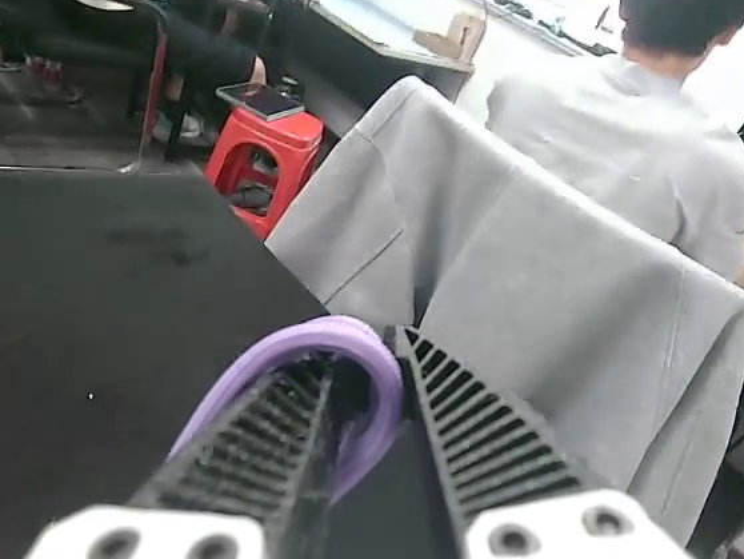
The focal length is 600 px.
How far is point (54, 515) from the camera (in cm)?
35.7
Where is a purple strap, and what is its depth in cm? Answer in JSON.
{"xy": [336, 335], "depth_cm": 11.5}
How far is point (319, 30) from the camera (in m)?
2.458
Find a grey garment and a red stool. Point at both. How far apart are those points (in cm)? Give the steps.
Grey garment: at (428, 226), depth ~ 71.3 cm
Red stool: at (247, 131), depth ~ 173.6 cm
Gap in the image plane ~ 61.1 cm
Depth gap = 173.6 - 71.3 = 102.3 cm
Straight-line distance = sqrt(gap in the image plane**2 + depth gap**2) = sqrt(61.1**2 + 102.3**2) = 119.2 cm
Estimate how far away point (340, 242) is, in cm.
75.1
